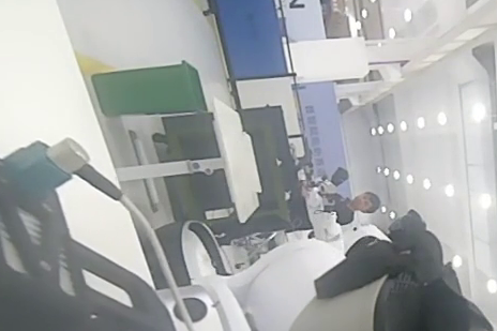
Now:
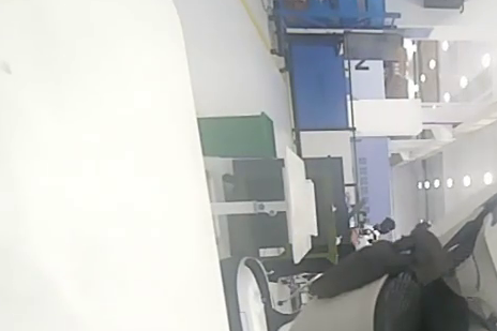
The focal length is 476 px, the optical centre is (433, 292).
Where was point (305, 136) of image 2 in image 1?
[243, 86]
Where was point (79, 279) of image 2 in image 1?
out of view
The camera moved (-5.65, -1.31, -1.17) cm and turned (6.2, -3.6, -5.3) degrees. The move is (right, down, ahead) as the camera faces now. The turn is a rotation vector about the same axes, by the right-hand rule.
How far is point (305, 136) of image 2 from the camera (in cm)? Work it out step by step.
In image 1: (243, 86)
Lens distortion: small
Without the rotation = (243, 86) rotated by (-6.2, 3.6, 5.3) degrees = (300, 134)
Parallax in x = 300 - 305 = -5 px, too small to triangulate
Depth by eye ~ 600.4 cm
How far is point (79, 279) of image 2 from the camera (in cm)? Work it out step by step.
In image 1: out of view, so can't triangulate
Depth by eye ~ 42.4 cm
